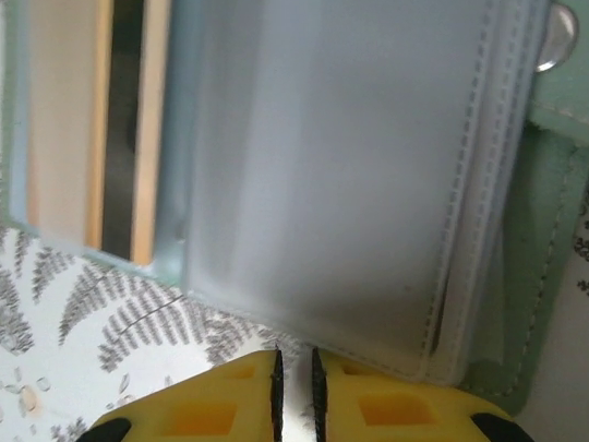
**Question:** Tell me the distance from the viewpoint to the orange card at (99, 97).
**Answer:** 0.104 m.

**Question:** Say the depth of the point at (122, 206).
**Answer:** 0.103 m.

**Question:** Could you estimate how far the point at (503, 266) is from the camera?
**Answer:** 0.075 m.

